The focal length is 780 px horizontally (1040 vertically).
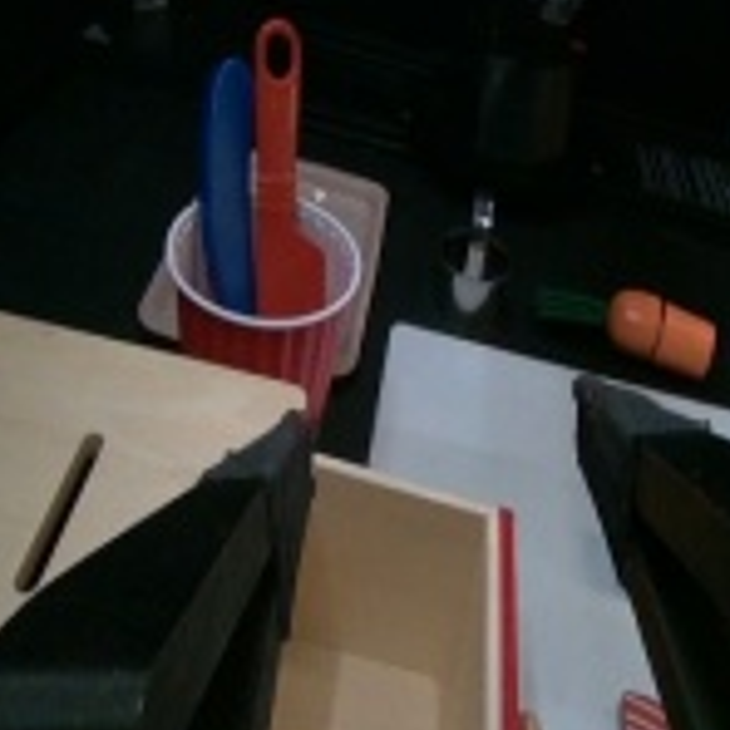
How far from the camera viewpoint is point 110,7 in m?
0.787

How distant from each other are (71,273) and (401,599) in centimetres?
31.1

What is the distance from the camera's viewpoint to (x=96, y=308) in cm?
51.3

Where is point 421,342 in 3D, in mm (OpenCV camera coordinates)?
(39, -12, 529)

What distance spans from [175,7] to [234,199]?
493 millimetres

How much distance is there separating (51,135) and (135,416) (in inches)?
15.69

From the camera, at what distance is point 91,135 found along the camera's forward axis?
0.641m

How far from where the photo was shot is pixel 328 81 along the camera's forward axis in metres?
0.763

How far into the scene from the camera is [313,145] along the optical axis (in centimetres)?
67.9

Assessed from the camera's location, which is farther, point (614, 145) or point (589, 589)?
point (614, 145)

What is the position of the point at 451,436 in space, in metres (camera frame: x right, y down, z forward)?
(0.054, 0.033, 0.477)

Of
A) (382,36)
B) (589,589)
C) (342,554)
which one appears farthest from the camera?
(382,36)

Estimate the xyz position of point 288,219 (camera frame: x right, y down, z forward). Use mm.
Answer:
(-39, -57, 407)

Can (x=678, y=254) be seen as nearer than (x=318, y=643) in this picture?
No

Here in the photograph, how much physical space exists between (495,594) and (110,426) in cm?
15.0

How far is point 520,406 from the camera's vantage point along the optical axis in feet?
1.646

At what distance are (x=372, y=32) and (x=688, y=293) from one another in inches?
16.11

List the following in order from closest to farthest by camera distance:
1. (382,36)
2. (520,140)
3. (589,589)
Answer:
(589,589) → (520,140) → (382,36)

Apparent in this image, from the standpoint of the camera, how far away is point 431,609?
0.335m

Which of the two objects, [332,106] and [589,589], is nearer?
[589,589]

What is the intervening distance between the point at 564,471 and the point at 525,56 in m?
0.301

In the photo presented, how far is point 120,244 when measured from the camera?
55.7 centimetres

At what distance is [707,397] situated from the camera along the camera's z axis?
545 millimetres
